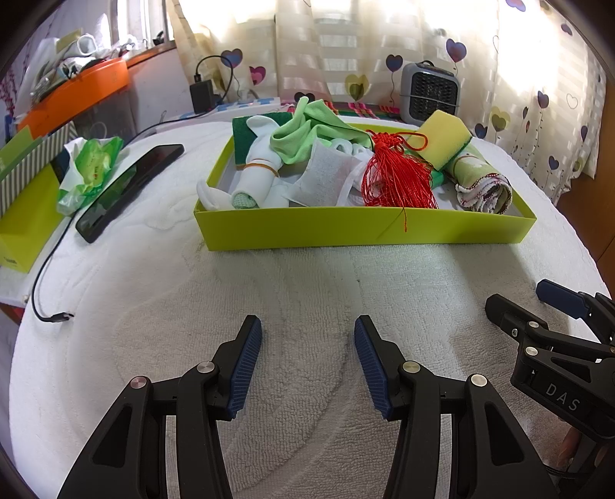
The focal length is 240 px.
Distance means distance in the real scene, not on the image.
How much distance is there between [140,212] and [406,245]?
0.241m

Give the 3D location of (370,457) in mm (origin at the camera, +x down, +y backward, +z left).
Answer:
(93, -80, -30)

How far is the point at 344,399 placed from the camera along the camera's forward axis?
0.101 meters

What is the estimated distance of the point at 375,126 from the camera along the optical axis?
0.749 ft

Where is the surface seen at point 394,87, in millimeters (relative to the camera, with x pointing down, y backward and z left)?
(-405, -416, -205)

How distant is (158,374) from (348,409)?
105 millimetres

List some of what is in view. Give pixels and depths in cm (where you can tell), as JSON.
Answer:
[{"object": "green wipes pack", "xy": [92, 165]}, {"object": "light green cloth", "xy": [308, 134], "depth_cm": 16.8}, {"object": "shallow lime-green box", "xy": [365, 228], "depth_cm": 14.2}, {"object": "red tassel", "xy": [396, 173], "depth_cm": 15.3}, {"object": "grey fan heater", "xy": [431, 92], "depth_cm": 31.0}, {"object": "orange tray", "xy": [77, 92]}]

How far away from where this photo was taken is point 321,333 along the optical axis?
123mm

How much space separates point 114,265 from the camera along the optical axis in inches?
5.95

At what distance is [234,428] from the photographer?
0.090 meters

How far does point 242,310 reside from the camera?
13.2cm

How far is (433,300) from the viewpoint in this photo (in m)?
0.131

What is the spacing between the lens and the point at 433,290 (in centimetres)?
13.5

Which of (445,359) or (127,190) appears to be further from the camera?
(127,190)

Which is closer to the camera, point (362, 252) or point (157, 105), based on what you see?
point (362, 252)

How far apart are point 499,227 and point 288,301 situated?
0.173 m

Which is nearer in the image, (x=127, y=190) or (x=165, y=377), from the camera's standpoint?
(x=165, y=377)

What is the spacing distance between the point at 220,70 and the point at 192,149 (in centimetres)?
26.8
